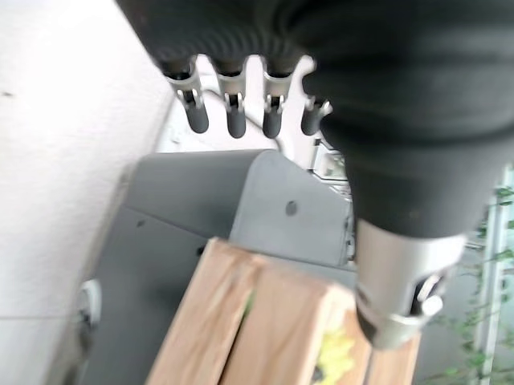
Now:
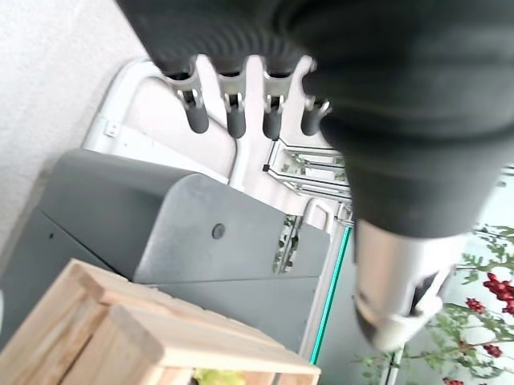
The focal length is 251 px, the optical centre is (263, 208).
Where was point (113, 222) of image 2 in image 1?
[197, 202]
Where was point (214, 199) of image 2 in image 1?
[287, 175]
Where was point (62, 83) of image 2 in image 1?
[136, 99]
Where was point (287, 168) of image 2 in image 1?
[330, 172]
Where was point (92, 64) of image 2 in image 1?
[159, 81]
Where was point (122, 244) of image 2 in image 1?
[209, 218]
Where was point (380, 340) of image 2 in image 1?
on the gripper
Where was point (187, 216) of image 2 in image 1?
[267, 189]
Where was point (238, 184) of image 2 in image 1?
hidden
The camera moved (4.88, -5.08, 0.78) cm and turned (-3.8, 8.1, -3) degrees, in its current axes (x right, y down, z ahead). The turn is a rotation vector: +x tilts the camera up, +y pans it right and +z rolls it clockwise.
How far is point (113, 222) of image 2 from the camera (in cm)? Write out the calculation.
Same point in image 1: (197, 202)
Lens distortion: small
With the camera's turn undone = (197, 202) rotated by (3.8, -8.1, 3) degrees = (158, 180)
Shift in x = 158 - 113 = 45 px
Pixels from centre = 158 - 263 = -105 px
Depth = (focal length * move right - pixels from centre * move ahead) / shift = (251 * 4.88 - (-105) * 0.78) / 45 = (1224.88 - (-81.9)) / 45 = 1306.78 / 45 = 29.0 cm
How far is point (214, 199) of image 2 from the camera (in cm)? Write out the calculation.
Same point in image 1: (287, 175)
Lens distortion: small
With the camera's turn undone = (287, 175) rotated by (3.8, -8.1, 3) degrees = (254, 158)
Shift in y = 158 - 199 = -41 px
Pixels from centre = 158 - 208 = -50 px
Depth = (focal length * move down - pixels from centre * move ahead) / shift = (251 * (-5.08) - (-50) * 0.78) / (-41) = (-1275.08 - (-39)) / (-41) = -1236.08 / (-41) = 30.1 cm
